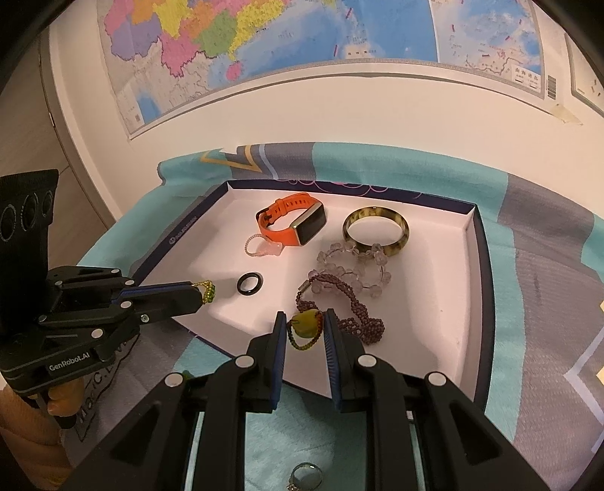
Query: What's the camera depth reading for pixel (288, 144)?
Result: Close to 304 millimeters.
Query: What's the camera depth reading for pixel (212, 118)?
Result: 333 millimeters from the camera.
Query: Is pixel (369, 313) nearer than 400 millimeters to the camera or not?
Result: yes
Query: Which one's further back, pixel (130, 371) or pixel (180, 83)?
Result: Pixel (180, 83), I'd say.
Query: What depth does the camera see pixel (113, 209) at?
Result: 1010 millimeters.
